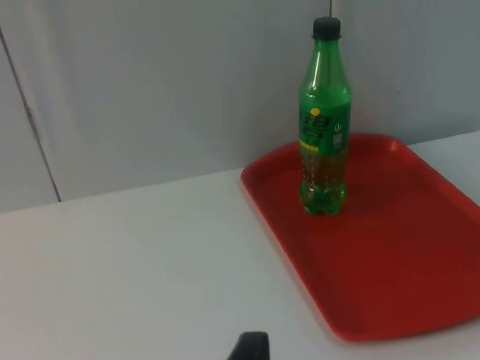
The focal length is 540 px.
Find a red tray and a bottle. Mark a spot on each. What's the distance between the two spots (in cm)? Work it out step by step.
Red tray: pixel (412, 259), depth ≈ 61.5 cm
Bottle: pixel (325, 90), depth ≈ 57.8 cm
Gap across the image ≈ 21.1 cm
Depth gap = 61.5 - 57.8 = 3.7 cm
Distance = √(gap across the image² + depth gap²) = √(21.1² + 3.7²) = 21.4 cm
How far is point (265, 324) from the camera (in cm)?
54.3
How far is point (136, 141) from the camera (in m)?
0.698
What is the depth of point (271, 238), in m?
0.652
